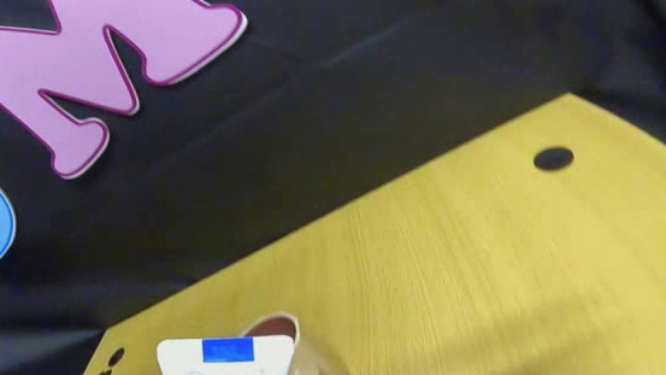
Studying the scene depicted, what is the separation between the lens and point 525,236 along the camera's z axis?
1.176ft

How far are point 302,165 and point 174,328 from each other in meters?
0.396

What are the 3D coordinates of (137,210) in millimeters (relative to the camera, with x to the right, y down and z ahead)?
(-300, 32, 548)

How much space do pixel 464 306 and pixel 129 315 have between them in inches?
28.33

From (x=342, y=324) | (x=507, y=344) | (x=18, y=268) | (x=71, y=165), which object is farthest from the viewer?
(x=18, y=268)

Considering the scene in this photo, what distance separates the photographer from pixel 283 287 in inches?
20.93

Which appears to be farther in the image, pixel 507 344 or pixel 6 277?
pixel 6 277

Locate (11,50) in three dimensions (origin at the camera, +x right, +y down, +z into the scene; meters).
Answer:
(-0.401, -0.250, 0.367)

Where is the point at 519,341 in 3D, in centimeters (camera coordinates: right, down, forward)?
(15.9, 12.4, 26.6)

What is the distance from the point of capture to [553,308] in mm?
274

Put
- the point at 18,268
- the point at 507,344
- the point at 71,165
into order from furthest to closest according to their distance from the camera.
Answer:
the point at 18,268, the point at 71,165, the point at 507,344

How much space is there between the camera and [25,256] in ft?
1.791

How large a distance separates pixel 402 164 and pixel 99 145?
1.431 feet

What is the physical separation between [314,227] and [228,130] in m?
0.226

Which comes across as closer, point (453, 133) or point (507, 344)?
point (507, 344)

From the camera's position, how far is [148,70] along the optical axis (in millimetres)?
434

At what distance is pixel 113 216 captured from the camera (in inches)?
21.48

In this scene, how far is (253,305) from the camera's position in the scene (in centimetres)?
52.7

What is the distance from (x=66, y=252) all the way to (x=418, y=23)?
705mm

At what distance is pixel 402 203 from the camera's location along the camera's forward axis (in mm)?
538

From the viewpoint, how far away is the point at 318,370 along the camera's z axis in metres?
0.243

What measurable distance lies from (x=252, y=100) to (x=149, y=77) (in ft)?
0.442

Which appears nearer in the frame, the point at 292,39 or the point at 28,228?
the point at 292,39
